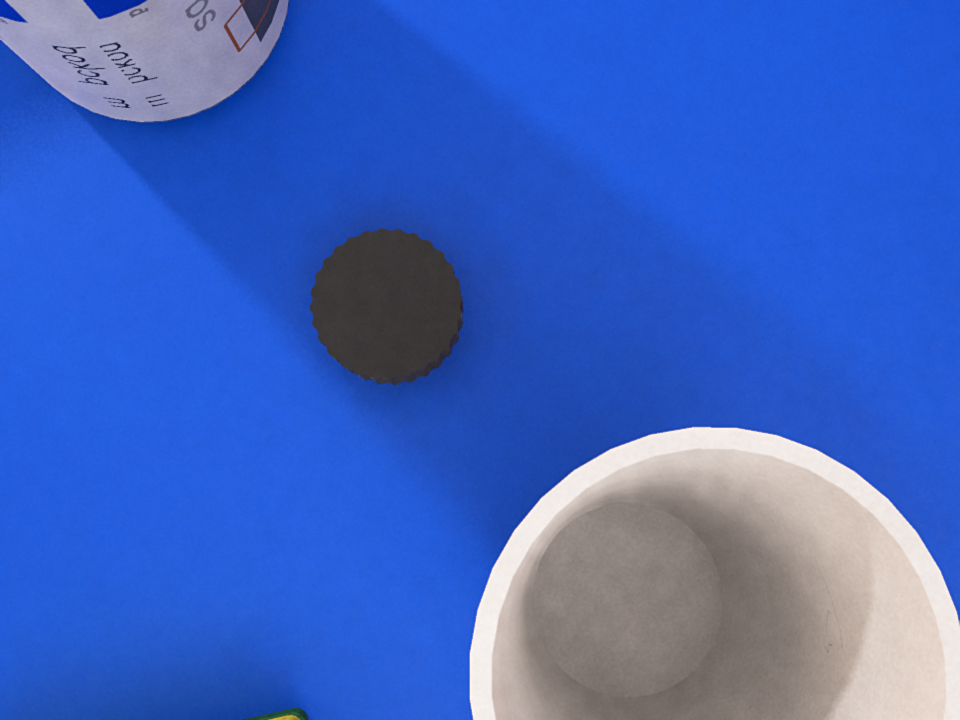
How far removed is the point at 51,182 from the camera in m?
0.24

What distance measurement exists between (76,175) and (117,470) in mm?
71

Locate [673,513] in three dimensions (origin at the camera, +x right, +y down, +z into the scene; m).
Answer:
(0.043, 0.034, 0.228)

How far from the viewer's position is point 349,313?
0.23m

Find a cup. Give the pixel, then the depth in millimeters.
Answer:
(715, 593), 230 millimeters

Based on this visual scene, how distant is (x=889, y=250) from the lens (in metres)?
0.24

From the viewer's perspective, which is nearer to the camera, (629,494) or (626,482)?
(626,482)

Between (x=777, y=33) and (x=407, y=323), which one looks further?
(x=777, y=33)

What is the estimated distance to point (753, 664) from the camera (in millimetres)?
206

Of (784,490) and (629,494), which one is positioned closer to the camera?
(784,490)

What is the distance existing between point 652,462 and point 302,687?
0.382 feet

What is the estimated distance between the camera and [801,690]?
18.3 cm

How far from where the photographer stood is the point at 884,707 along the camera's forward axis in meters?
0.16

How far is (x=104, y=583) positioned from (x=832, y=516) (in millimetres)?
161

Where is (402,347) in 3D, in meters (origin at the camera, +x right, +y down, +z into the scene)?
(-0.017, -0.003, 0.224)

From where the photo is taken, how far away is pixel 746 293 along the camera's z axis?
0.791 ft

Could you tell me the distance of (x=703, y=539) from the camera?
0.750ft

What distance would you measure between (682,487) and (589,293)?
0.208ft
